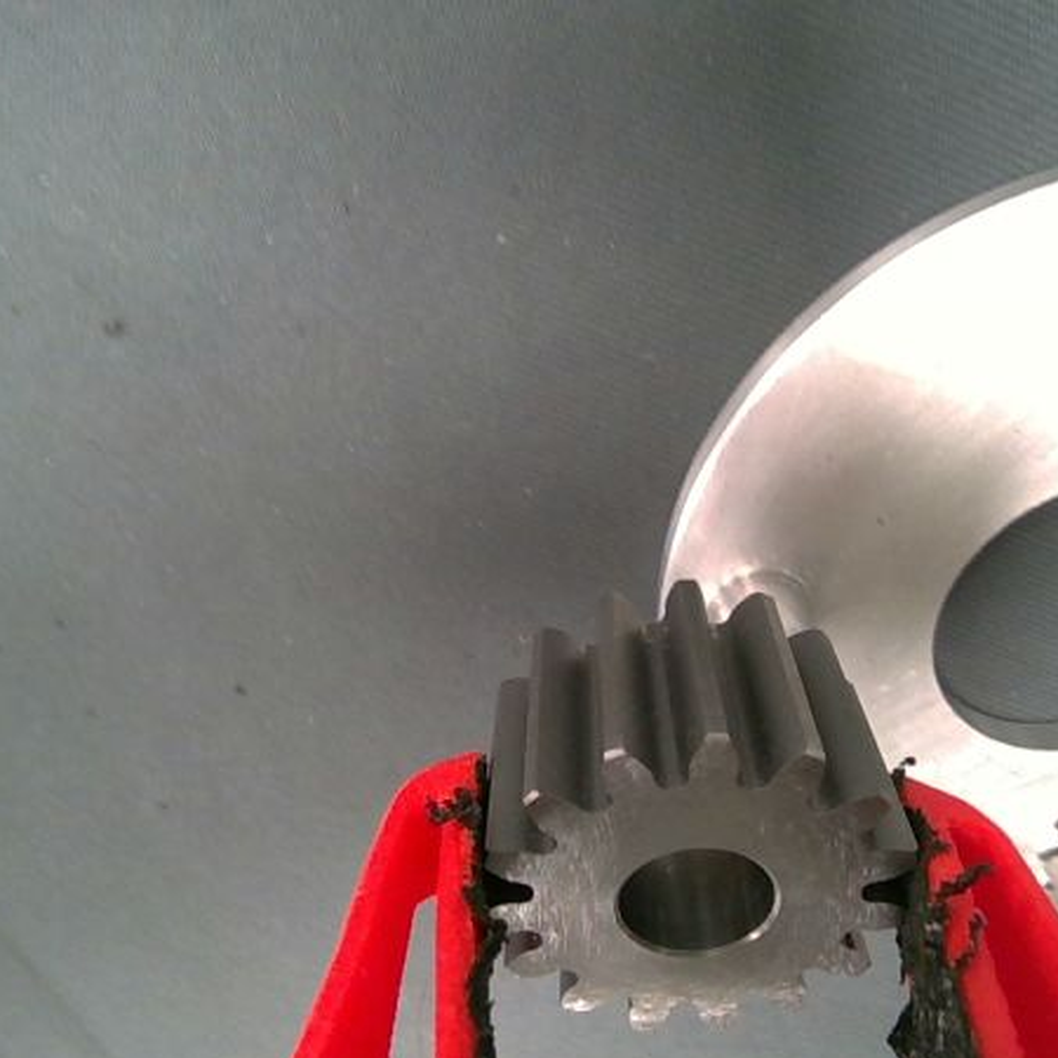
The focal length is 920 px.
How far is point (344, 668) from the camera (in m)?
0.161
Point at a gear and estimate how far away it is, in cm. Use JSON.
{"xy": [694, 809], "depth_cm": 7.9}
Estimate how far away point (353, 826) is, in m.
0.180
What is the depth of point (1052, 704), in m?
0.164
